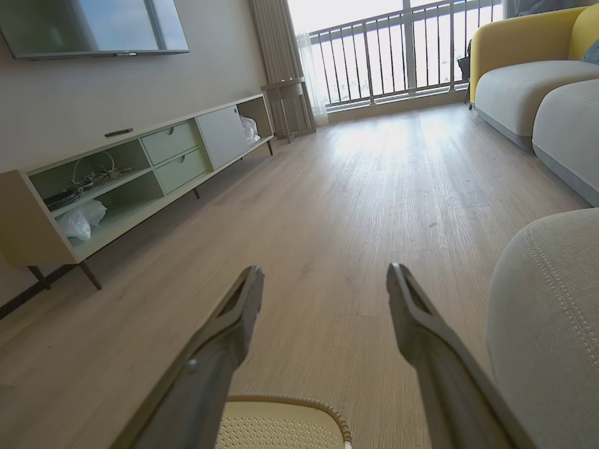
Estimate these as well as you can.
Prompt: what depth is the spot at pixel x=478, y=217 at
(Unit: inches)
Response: 42.5

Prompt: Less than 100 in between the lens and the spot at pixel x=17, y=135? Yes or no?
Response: Yes.

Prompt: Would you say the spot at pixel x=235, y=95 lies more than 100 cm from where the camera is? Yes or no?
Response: Yes.

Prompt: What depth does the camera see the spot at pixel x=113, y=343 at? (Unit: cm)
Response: 96.8

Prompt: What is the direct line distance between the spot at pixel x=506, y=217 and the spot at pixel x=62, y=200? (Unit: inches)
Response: 64.1

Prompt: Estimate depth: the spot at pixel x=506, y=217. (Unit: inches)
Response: 40.4

